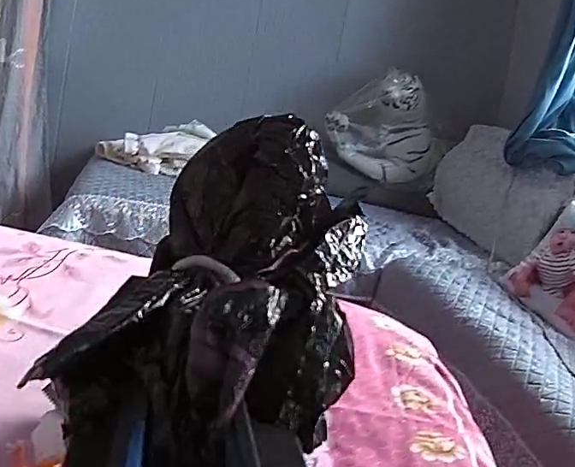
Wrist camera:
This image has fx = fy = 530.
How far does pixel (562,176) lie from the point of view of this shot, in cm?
That's 176.3 cm.

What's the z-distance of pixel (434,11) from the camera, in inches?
About 94.1 in.

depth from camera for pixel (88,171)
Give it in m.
I'd say 1.561 m.

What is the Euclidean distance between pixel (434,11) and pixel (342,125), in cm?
Approximately 85.1 cm.

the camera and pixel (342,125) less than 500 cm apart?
Yes

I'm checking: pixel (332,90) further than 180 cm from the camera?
Yes

